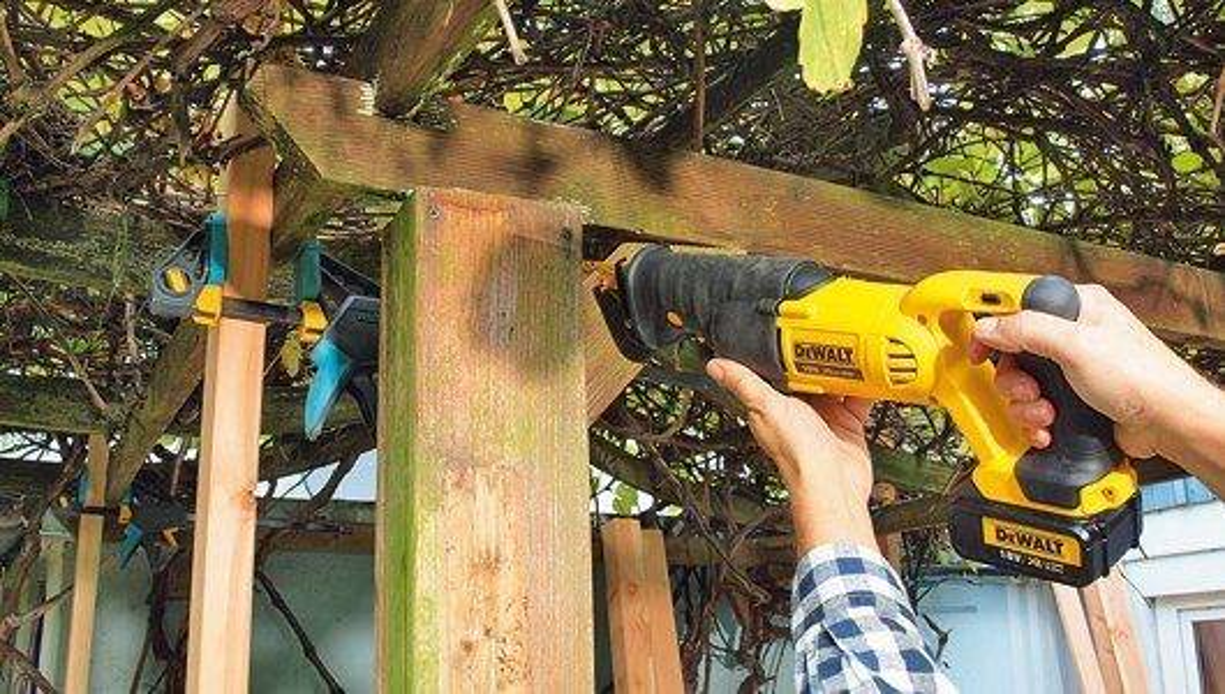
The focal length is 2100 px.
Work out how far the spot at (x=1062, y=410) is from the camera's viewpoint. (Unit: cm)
138.8 cm from the camera.

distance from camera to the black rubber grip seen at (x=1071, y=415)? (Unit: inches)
54.5 in, roughly.

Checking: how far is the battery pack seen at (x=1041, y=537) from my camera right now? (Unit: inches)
I'd estimate 55.7 in.

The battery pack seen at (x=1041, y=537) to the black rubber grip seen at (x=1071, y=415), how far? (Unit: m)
Around 0.090 m.

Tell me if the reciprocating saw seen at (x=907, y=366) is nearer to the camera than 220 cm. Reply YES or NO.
YES

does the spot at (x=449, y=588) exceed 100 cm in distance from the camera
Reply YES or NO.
YES

